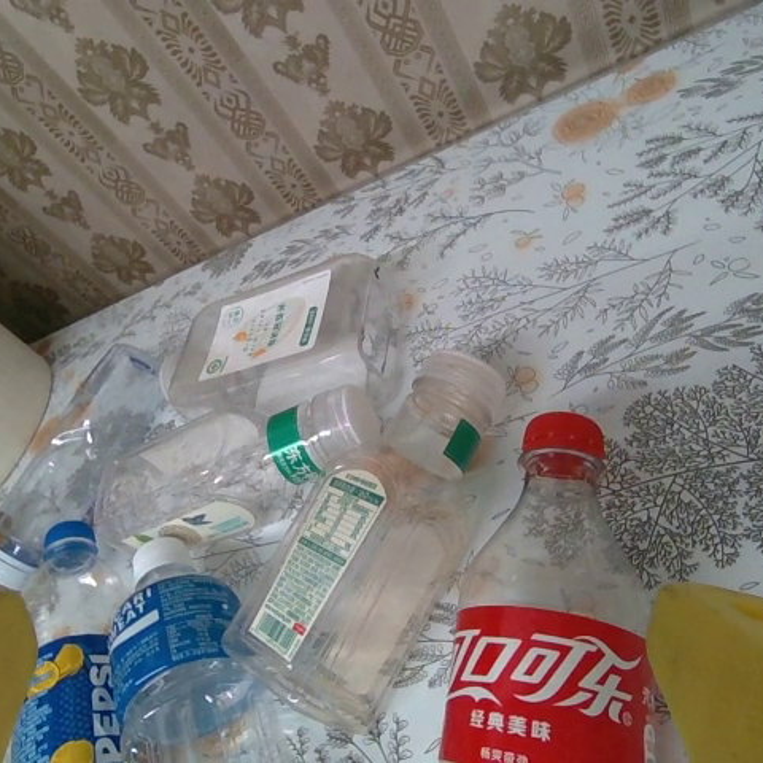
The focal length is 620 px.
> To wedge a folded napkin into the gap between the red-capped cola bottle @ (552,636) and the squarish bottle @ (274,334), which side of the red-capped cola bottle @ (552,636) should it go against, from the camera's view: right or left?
left
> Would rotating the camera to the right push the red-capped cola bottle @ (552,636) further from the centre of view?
no
